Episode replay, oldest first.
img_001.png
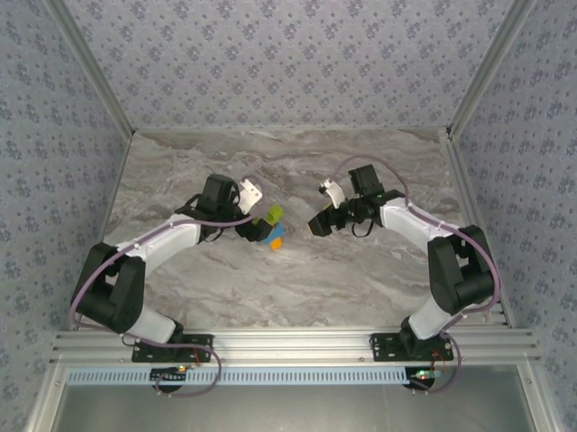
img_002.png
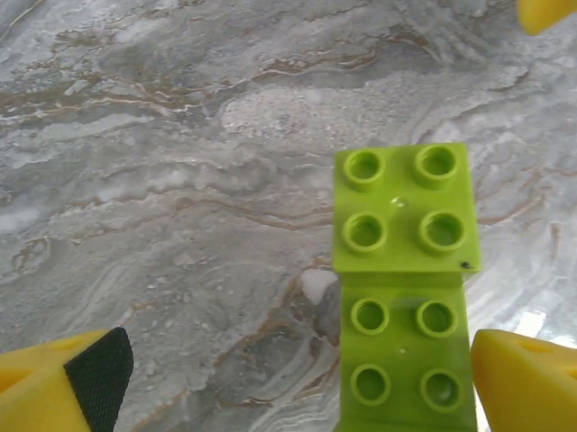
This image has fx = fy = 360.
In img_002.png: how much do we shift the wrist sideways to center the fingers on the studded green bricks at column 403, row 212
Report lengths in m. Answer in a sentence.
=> The TCP must translate sideways to align with the studded green bricks at column 403, row 212, by 0.026 m to the right.
